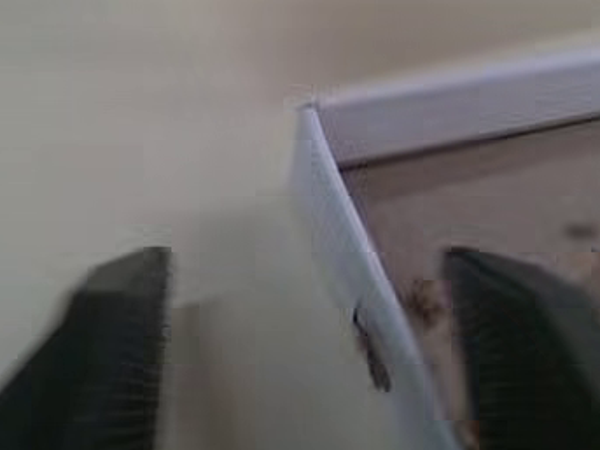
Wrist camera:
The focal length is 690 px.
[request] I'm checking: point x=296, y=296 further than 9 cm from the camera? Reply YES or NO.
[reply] YES
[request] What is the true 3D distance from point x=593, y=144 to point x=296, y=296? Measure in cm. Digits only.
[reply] 7.5
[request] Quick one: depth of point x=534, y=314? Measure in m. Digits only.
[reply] 0.077
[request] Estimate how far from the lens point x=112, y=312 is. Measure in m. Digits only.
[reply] 0.077
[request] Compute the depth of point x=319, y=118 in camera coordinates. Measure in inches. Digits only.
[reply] 4.6
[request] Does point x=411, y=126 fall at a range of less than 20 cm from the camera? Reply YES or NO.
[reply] YES
